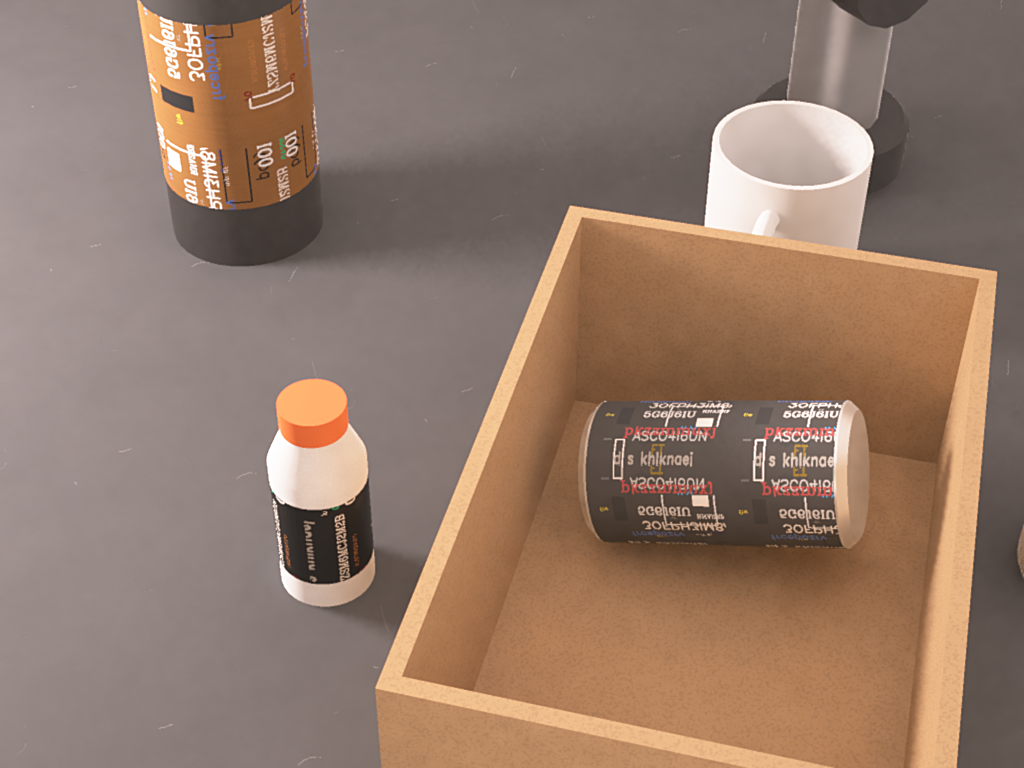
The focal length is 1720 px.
Let me know the depth of the can at <726, 473>. -> 75.5 centimetres
Guess how far the spot at pixel <637, 265> is from the lens. -> 82.7 centimetres
Is the camera more than 100 centimetres away from the bottle at <320, 496>? (yes/no) -> No
So how far away from us is the spot at pixel <566, 372> in this picture? -> 85.2 centimetres
What's the camera's distance to the spot at pixel <130, 744>? -> 73.4 centimetres
Measure how far the can at <726, 473> and the bottle at <320, 496> are from each other. -> 17.7 centimetres
